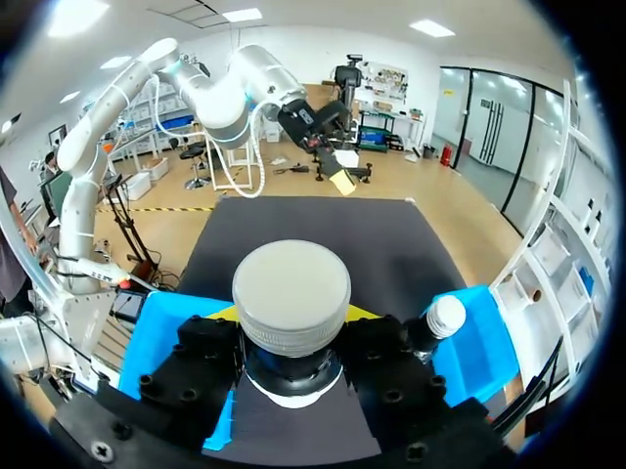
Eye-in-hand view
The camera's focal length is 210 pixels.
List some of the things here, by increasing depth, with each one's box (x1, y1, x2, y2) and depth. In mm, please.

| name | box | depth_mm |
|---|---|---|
| blue plastic bin | [119, 292, 234, 450] | 258 |
| workbench | [179, 196, 466, 466] | 455 |
| white storage bin | [126, 172, 152, 201] | 1978 |
| black stool | [169, 138, 211, 190] | 2050 |
| white storage bin | [143, 157, 168, 182] | 2331 |
| blue plastic bin | [156, 115, 194, 131] | 3137 |
| white pegboard | [356, 62, 409, 106] | 3217 |
| cardboard box | [304, 84, 360, 120] | 3260 |
| red fire extinguisher | [440, 145, 452, 167] | 3327 |

